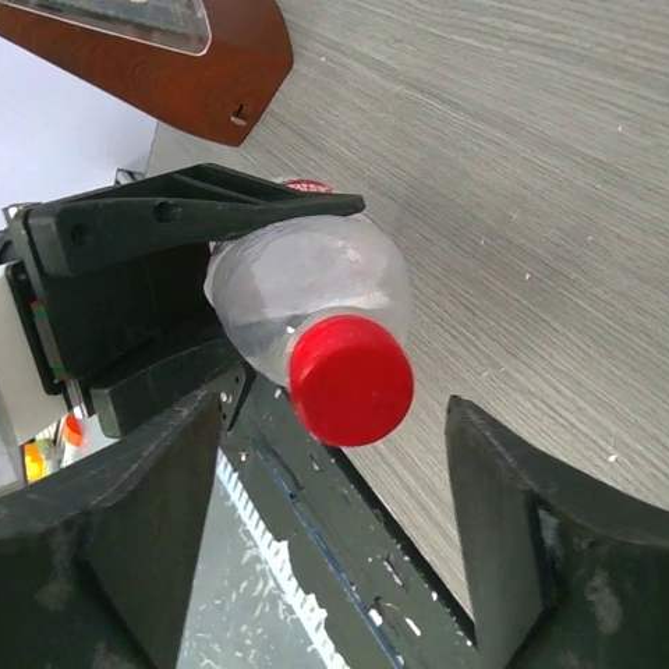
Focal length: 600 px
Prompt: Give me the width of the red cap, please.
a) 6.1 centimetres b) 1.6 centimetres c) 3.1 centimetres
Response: c

